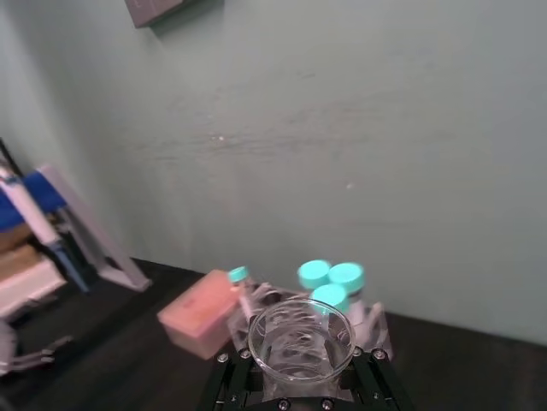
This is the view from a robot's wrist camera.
Query: How much distance lies between pixel [263, 250] and pixel [149, 245], point to point?
[a] 0.160 m [b] 0.082 m [c] 0.601 m [d] 0.310 m
Result: c
Query: Please verify whether the lens is less than 0.3 m from pixel [493, 75].
[a] Yes [b] No
Result: b
Query: Depth-wise, which is further back, pixel [42, 126] or pixel [263, 250]?
[a] pixel [263, 250] [b] pixel [42, 126]
Result: b
